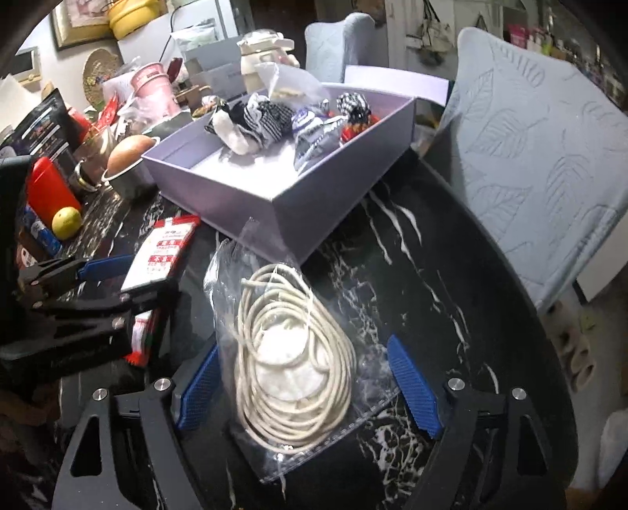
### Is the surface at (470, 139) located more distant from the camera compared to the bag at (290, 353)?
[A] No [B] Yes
[B]

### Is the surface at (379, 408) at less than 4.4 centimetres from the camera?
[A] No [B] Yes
[A]

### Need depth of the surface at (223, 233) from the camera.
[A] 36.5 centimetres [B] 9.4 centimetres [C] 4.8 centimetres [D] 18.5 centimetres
[D]

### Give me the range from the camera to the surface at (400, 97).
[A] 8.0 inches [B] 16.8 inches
[A]

